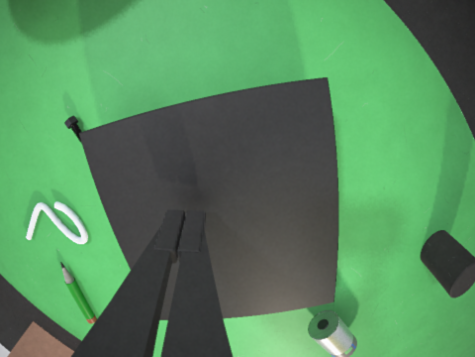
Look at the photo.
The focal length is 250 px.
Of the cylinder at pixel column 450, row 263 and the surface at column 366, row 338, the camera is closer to the cylinder at pixel column 450, row 263.
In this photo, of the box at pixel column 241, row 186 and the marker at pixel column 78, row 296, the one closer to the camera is the box.
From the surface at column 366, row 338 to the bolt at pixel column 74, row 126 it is 0.377 m.
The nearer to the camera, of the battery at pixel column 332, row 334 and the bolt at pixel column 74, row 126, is the bolt.
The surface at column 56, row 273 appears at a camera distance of 0.210 m.
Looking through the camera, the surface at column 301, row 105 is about 0.110 m away.
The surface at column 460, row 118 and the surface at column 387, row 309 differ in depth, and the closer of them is the surface at column 460, row 118.
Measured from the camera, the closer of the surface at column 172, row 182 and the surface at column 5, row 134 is the surface at column 172, row 182.
